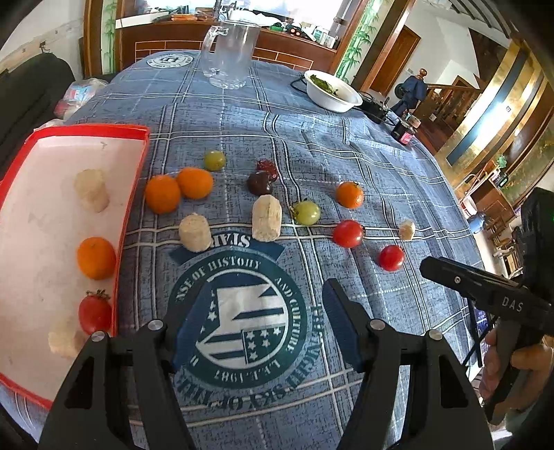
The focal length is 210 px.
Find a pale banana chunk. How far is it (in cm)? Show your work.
Location: (266, 210)
Edges: (265, 241), (268, 194)
Apparent size = √((268 − 265)² + (241 − 194)²) = 47 px
Real size ≈ 4.4 cm
Distance = focal length × real size / apparent size = 210 × 4.4 / 47 = 19.7 cm
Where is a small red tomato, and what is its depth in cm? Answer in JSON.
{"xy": [349, 232], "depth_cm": 21.1}
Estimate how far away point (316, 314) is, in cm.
18.0
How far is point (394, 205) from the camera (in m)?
0.30
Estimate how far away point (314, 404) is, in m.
0.13
